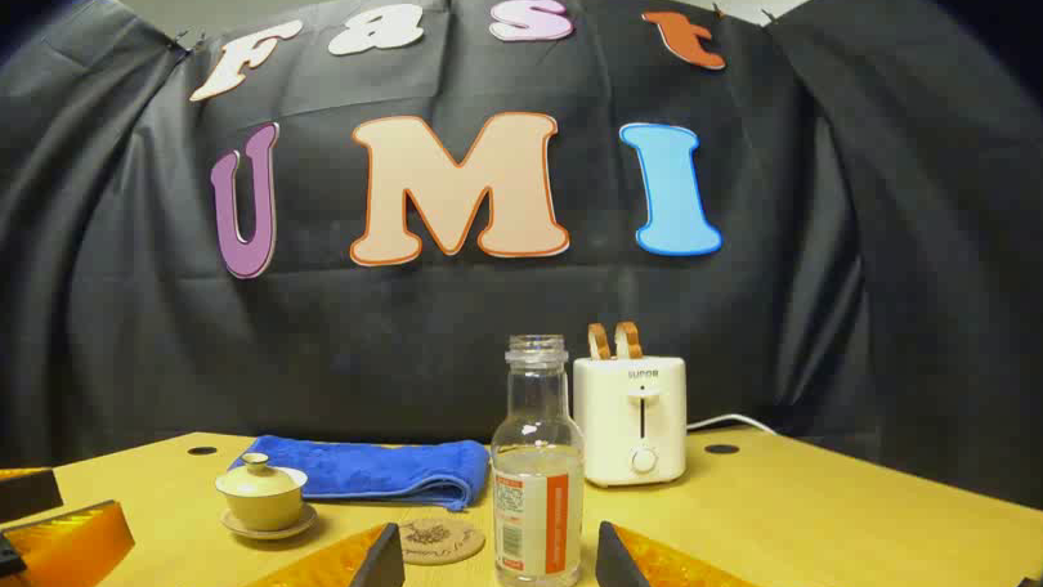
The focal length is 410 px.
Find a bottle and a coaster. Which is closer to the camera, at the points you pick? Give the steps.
Bottle: pixel (538, 485), depth ≈ 25.7 cm
Coaster: pixel (441, 540), depth ≈ 36.7 cm
Depths: 25.7 < 36.7
Answer: bottle
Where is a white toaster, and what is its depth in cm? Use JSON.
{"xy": [631, 419], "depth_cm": 48.1}
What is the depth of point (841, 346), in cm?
65.6
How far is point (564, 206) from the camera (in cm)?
70.0
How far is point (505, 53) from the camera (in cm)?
68.0
